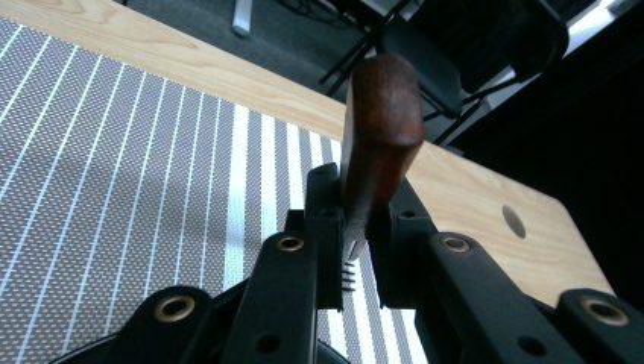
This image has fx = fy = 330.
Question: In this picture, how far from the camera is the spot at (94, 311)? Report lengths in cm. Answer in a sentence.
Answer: The distance between the lens and the spot at (94, 311) is 14.1 cm.

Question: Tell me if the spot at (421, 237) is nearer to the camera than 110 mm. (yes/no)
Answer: yes

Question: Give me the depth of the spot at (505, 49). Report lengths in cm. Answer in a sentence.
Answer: The estimated depth of the spot at (505, 49) from the camera is 92.8 cm.

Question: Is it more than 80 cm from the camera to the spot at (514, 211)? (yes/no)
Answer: no

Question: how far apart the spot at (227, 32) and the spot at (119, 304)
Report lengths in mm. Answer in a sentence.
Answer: distance from the spot at (227, 32) to the spot at (119, 304) is roughly 1295 mm

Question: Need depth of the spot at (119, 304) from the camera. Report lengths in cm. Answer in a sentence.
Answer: The distance between the lens and the spot at (119, 304) is 14.7 cm.

